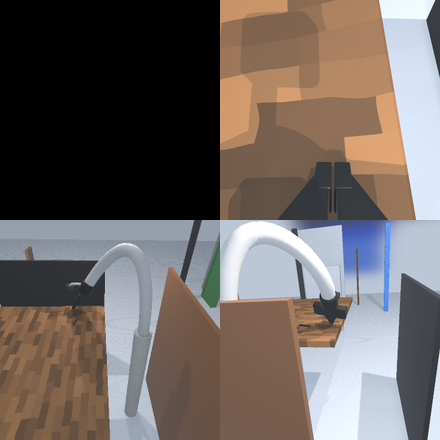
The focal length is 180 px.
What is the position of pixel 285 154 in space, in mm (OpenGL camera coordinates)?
(-30, -30, -124)

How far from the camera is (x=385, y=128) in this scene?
0.114 m

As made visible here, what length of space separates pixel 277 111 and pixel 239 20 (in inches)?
3.68

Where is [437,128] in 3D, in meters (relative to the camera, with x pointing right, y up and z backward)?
(0.468, -0.080, -0.767)

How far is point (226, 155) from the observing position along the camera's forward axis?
0.132m

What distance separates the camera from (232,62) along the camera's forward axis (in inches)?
5.90

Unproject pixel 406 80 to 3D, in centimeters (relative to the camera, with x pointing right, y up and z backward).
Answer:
(36.1, 13.7, -83.9)

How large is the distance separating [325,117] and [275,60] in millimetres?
62

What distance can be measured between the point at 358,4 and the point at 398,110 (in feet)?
2.442

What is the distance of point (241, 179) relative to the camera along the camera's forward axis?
126 millimetres

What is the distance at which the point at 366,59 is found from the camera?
127mm

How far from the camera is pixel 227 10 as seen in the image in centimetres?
16.4

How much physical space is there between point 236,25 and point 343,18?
94mm

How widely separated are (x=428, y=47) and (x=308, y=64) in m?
0.908

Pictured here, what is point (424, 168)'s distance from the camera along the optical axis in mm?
744

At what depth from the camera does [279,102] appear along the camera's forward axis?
13.3 cm

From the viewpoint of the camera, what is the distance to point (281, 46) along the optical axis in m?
0.144
